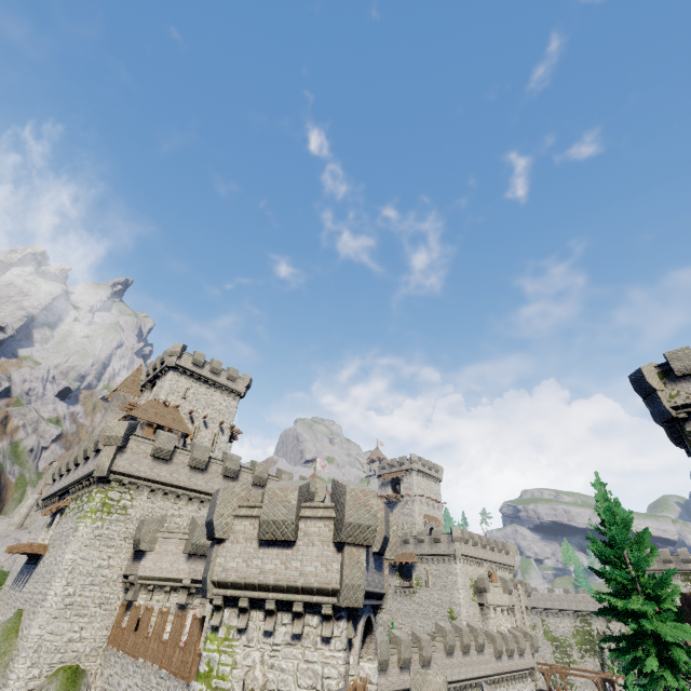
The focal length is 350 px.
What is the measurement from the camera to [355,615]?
1138 cm

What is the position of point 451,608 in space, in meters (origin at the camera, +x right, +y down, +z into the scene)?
(15.50, 38.31, 50.34)

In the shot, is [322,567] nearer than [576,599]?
Yes

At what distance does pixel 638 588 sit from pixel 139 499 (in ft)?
105

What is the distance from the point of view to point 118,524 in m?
23.7

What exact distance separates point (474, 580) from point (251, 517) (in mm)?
55554

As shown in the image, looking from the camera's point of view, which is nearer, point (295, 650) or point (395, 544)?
point (295, 650)

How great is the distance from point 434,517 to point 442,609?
1998 centimetres

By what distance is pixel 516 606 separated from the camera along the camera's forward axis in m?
52.2

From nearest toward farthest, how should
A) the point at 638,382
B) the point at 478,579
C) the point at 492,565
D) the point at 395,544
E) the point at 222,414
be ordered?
the point at 395,544, the point at 638,382, the point at 222,414, the point at 478,579, the point at 492,565

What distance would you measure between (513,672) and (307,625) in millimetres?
43795

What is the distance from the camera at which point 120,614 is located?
21562 millimetres

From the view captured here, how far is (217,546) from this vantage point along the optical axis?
12.9 m

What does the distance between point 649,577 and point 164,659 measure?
2970 cm

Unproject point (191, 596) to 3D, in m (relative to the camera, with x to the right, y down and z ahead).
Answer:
(-9.64, 15.73, 21.66)

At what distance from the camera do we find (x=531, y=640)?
142ft

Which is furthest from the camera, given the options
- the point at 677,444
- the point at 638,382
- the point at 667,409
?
the point at 677,444

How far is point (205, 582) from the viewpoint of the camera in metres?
12.5

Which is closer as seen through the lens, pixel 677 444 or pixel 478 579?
pixel 677 444

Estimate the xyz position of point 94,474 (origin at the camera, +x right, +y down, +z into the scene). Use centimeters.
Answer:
(-1731, 890, 2383)

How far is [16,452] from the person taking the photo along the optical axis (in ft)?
256

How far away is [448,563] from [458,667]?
855 inches

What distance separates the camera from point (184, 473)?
2761cm
